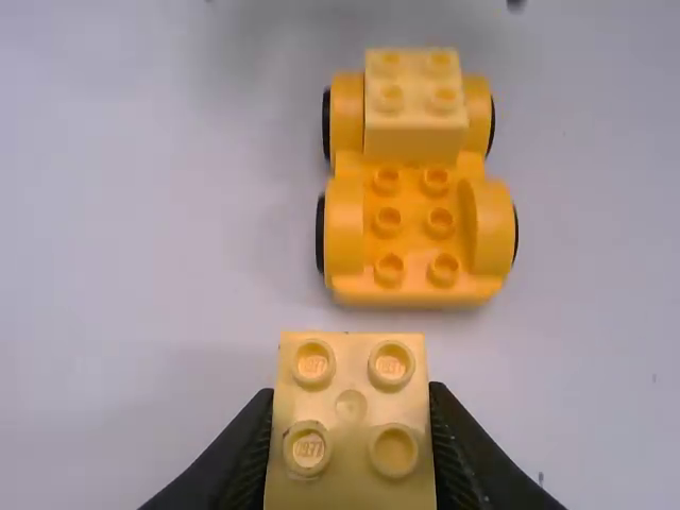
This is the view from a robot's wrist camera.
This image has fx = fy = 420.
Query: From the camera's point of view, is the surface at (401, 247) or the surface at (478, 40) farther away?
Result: the surface at (478, 40)
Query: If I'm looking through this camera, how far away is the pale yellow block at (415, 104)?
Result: about 5.1 inches
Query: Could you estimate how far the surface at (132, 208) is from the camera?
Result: about 6.3 inches
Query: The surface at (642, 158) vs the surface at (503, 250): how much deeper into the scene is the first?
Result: about 1.9 inches
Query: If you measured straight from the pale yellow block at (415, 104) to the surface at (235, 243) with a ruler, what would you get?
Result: about 3.1 inches
